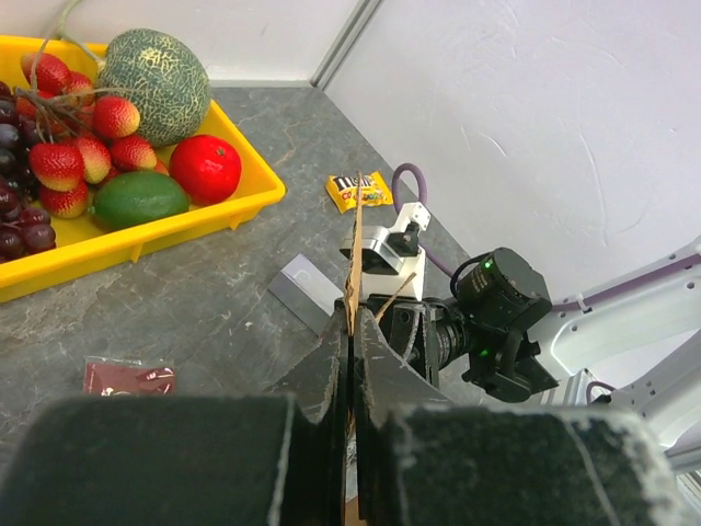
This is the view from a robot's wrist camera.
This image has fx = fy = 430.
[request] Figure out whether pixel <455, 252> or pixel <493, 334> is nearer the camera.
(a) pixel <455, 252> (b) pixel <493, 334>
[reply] b
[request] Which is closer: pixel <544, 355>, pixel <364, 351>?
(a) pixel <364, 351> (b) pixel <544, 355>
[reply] a
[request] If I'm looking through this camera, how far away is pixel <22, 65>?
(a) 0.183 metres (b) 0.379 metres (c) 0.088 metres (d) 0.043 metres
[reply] b
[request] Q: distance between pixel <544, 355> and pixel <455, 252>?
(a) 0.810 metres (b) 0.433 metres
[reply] b
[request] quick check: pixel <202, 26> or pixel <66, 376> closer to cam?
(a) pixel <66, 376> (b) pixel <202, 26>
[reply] a
